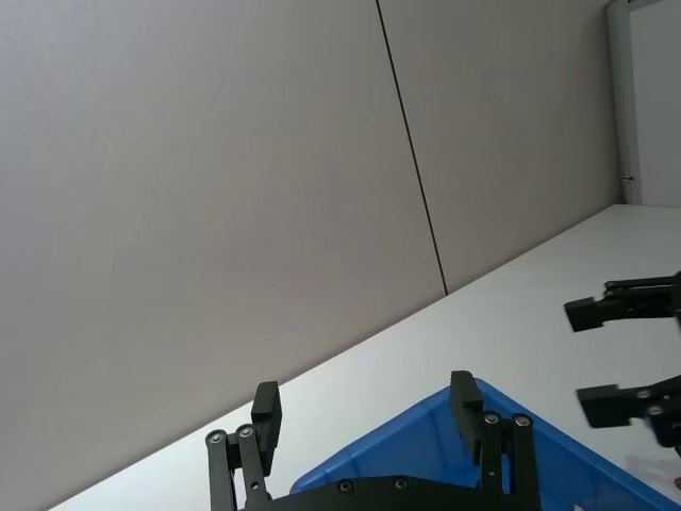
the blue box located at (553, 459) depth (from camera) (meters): 0.279
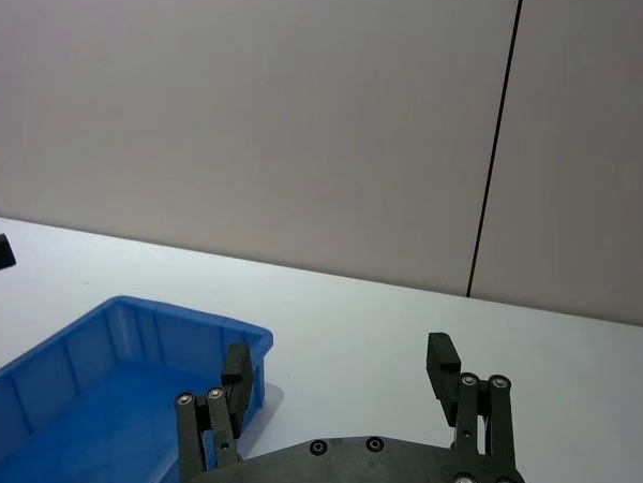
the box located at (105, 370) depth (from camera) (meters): 0.410
